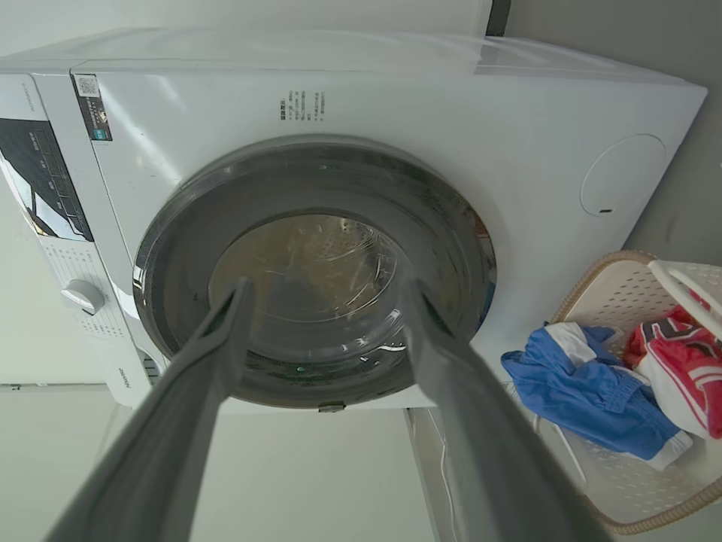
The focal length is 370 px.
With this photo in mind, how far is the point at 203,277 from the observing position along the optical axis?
18.77 inches

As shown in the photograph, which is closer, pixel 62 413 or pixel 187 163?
pixel 187 163

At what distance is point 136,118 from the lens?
0.36 meters

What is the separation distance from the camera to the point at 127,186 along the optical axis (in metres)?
0.40

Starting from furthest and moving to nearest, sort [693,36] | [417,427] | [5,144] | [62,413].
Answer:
[417,427]
[62,413]
[693,36]
[5,144]

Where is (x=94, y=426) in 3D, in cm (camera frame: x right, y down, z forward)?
(-86.8, 50.9, 111.9)

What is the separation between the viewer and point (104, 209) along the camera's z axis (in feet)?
1.36

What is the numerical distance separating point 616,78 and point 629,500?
500 mm

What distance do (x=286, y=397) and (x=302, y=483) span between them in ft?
2.65

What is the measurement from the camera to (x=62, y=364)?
127.2 cm

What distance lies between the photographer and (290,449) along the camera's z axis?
4.417 feet

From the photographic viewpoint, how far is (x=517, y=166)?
0.47 metres

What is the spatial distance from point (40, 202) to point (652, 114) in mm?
734

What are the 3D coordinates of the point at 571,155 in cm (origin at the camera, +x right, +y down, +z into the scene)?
(25.2, -13.9, 46.9)

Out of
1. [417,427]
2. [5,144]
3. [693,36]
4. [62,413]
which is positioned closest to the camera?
[5,144]

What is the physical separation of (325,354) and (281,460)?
2.853 feet

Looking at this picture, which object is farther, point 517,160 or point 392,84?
point 517,160

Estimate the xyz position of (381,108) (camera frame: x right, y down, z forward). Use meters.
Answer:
(0.021, -0.170, 0.393)

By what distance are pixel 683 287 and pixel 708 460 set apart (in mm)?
285

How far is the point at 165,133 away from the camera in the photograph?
371 mm

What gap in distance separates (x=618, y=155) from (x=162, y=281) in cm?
58.2

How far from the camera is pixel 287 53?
44.1 cm

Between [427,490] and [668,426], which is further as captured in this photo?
[427,490]
